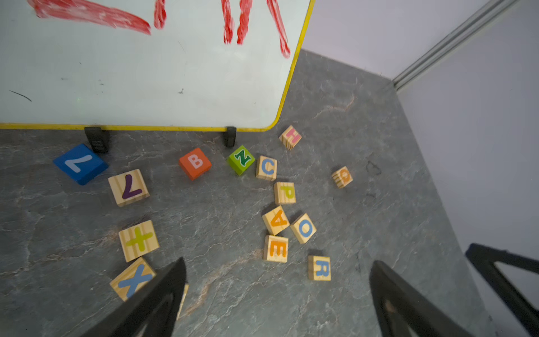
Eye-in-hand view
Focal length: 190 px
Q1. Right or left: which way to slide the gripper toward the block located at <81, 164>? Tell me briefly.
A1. It's left for the block located at <81, 164>.

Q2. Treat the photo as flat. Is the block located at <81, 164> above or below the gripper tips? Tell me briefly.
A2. The block located at <81, 164> appears above the gripper tips in the photo.

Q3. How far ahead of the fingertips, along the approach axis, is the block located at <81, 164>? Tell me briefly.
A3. 115 mm more.

